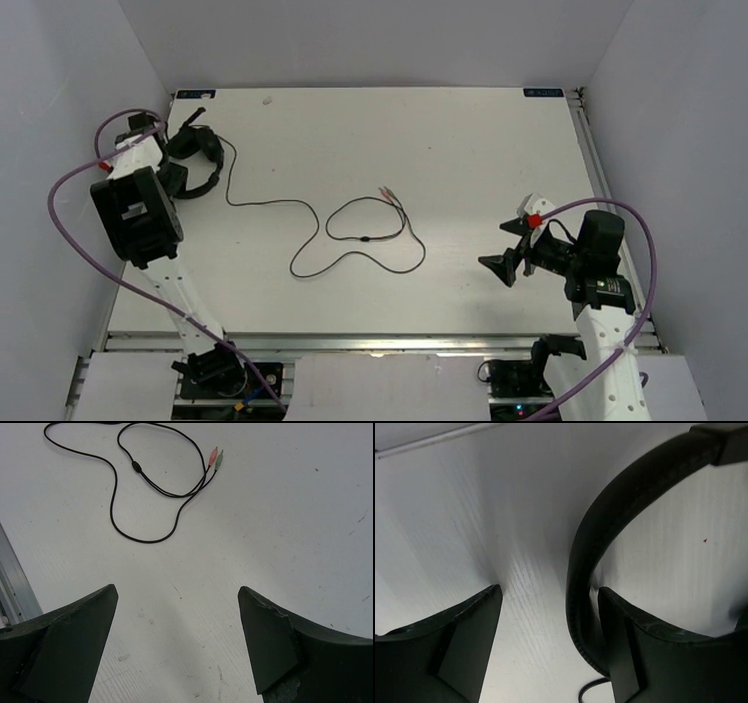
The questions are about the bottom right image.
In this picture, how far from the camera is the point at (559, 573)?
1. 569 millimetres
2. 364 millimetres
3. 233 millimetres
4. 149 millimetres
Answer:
4.
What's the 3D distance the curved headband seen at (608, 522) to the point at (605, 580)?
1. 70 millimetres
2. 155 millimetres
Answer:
1.
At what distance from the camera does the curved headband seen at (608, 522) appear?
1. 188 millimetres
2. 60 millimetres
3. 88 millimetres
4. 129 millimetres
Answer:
3.
